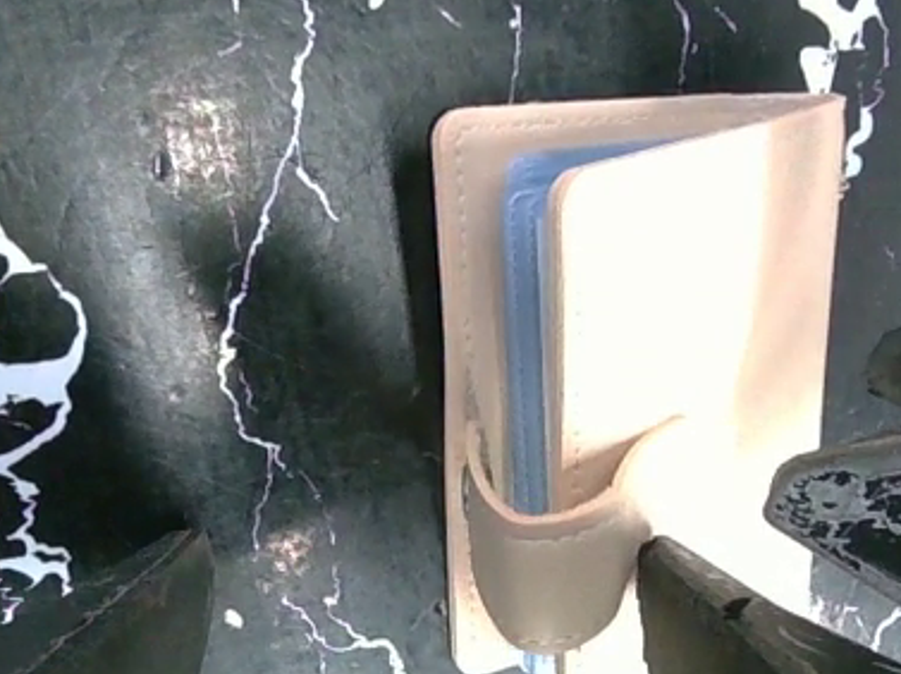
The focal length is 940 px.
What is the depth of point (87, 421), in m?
0.14
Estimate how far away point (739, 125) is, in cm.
13.7
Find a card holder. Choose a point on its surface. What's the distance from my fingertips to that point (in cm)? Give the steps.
Where the fingertips would meet: pixel (419, 555), depth: about 14.9 cm
Card holder: pixel (636, 247), depth: about 12.8 cm
Ahead = object depth - fingertip depth = 12.8 - 14.9 = -2.1 cm
Right of the fingertips: about 3.0 cm
Down from the fingertips: about -4.5 cm
Total distance = sqrt(ahead^2 + right^2 + down^2) = sqrt((-2.1)^2 + 3.0^2 + (-4.5)^2) = 5.8 cm
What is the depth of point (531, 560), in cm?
13.6
